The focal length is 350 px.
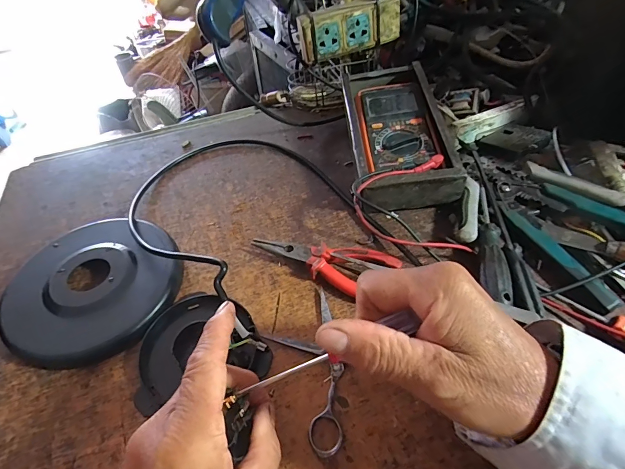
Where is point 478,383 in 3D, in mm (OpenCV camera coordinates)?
(77, 70, 165)

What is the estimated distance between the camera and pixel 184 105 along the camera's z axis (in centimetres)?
183.9

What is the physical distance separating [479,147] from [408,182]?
16.3 centimetres

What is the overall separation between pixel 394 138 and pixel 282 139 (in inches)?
6.71

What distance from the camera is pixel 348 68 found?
0.53 metres

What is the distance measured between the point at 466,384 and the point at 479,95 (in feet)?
1.40

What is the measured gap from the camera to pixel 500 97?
1.638ft

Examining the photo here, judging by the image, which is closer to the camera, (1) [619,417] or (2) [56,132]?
(1) [619,417]

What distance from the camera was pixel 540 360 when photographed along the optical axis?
0.568ft

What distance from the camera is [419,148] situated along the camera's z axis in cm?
40.5

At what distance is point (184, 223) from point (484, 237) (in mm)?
320

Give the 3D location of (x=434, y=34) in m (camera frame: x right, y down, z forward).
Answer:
(0.173, -0.284, 0.501)

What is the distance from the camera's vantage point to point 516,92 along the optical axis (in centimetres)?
48.5

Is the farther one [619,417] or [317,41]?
[317,41]

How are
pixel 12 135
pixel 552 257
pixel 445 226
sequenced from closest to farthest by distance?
pixel 552 257
pixel 445 226
pixel 12 135

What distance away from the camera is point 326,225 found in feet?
1.29

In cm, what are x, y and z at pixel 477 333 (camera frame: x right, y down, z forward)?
(7.8, 4.7, 16.8)

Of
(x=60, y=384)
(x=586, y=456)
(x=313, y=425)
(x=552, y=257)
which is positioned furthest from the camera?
(x=552, y=257)

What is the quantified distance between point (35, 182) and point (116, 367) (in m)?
0.31

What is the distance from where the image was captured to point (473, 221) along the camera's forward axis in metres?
0.36

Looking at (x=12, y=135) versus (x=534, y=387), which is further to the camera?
(x=12, y=135)

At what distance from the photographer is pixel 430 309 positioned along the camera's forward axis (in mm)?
173

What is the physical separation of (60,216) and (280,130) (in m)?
0.31
